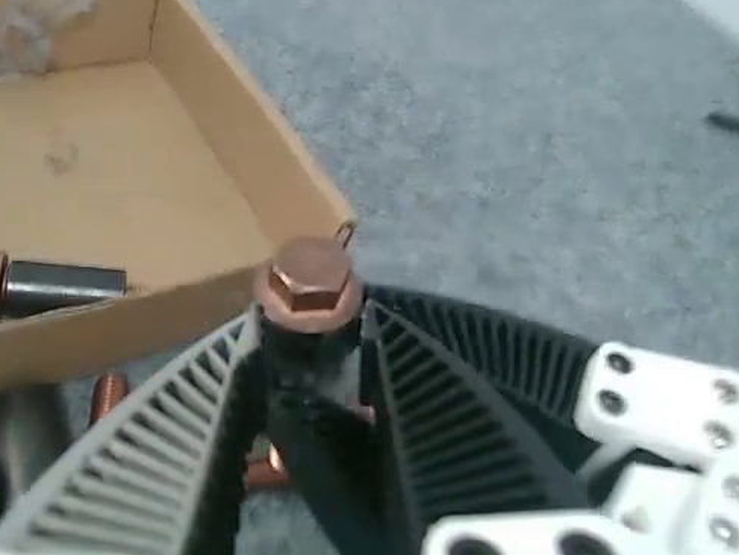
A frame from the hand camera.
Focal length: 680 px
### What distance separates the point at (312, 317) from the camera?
Roughly 13.1 cm from the viewpoint.

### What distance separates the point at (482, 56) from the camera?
Roughly 49.3 cm from the viewpoint.

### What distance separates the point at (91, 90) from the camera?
Roughly 35.9 cm from the viewpoint.

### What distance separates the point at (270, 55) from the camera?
Roughly 42.4 cm from the viewpoint.

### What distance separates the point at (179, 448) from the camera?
Roughly 9.8 cm from the viewpoint.

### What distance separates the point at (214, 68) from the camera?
Roughly 34.0 cm from the viewpoint.

